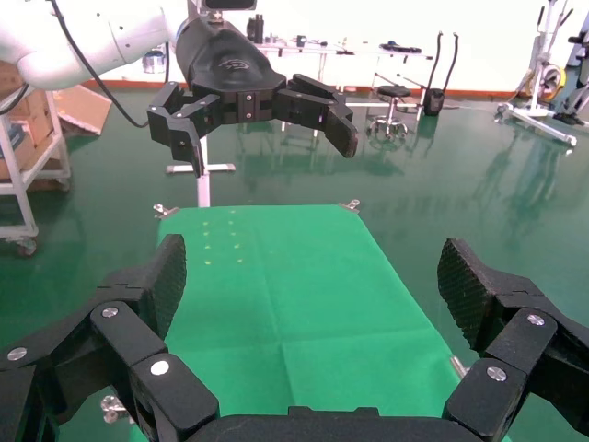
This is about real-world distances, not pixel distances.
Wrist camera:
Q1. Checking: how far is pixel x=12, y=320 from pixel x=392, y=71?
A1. Approximately 374.5 centimeters.

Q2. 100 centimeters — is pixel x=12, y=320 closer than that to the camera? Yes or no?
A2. No.

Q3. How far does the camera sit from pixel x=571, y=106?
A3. Close to 378.2 centimeters.

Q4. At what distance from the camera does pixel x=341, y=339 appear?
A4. It's about 78.7 centimeters away.

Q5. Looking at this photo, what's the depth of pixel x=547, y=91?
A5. Roughly 393.6 centimeters from the viewpoint.

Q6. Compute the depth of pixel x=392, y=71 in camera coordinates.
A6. 401.3 centimeters or so.

